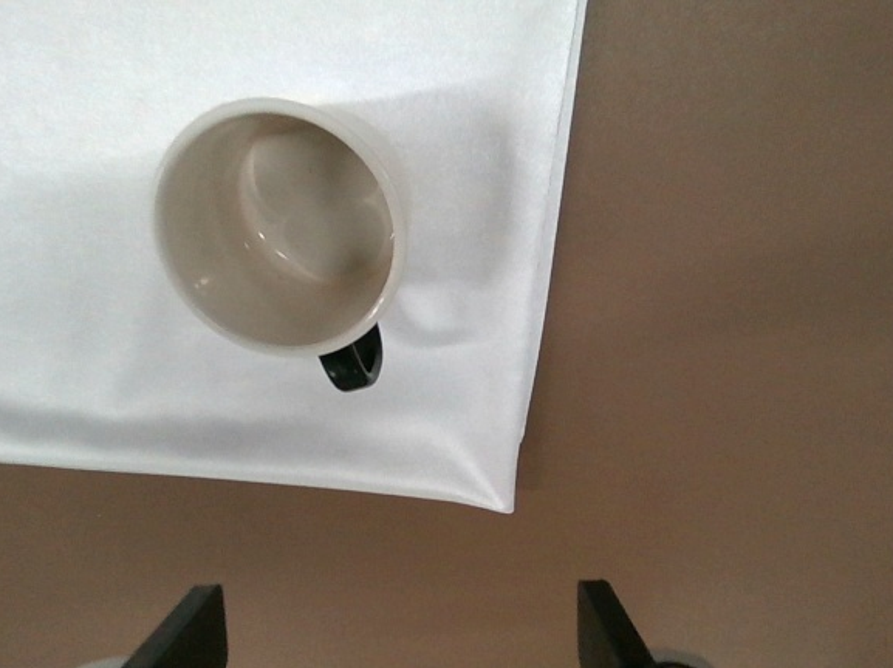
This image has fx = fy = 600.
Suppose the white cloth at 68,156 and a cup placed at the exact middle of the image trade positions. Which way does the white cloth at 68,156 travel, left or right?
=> right
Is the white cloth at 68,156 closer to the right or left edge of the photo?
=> left
